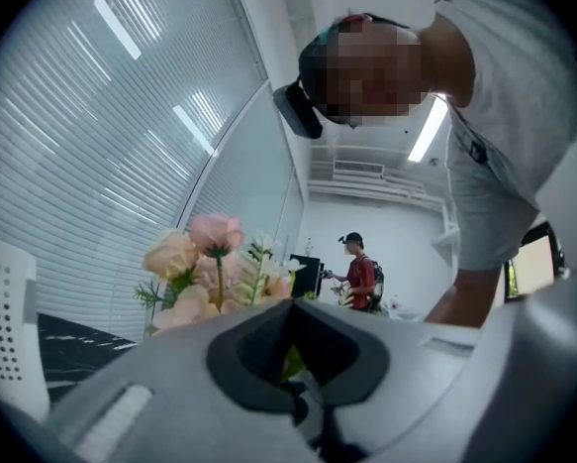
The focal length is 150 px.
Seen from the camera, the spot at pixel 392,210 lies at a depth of 259.2 cm.
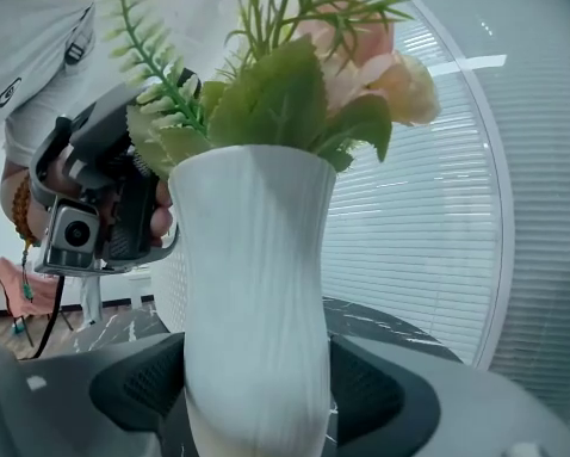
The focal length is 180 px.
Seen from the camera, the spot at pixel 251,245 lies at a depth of 6.5 cm.
